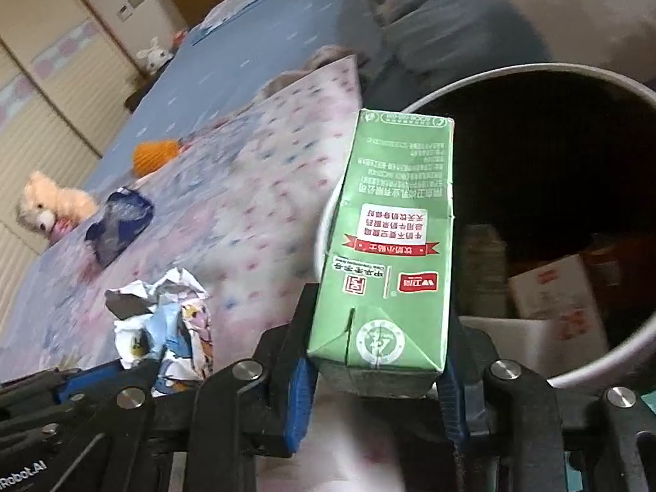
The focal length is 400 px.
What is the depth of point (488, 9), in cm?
31.0
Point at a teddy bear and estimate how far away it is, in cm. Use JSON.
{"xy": [47, 209], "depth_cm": 60.1}
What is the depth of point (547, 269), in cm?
22.5
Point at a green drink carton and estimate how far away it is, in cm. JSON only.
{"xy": [382, 302], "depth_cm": 9.1}
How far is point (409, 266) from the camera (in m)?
0.097
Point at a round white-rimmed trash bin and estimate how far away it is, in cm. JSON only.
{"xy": [564, 154], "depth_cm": 24.8}
